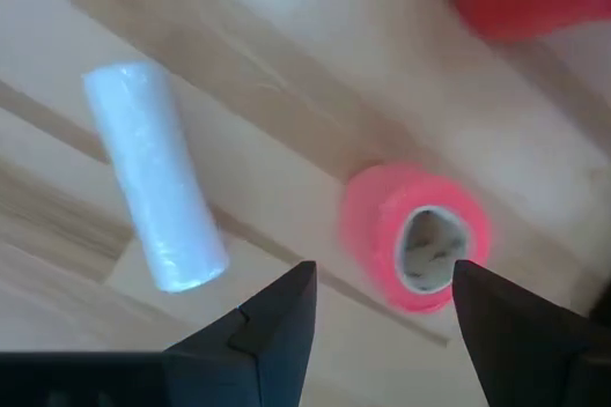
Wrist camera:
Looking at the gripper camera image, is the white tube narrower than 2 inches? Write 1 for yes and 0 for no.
1
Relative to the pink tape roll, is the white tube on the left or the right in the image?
Left
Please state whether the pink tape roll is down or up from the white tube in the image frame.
Down
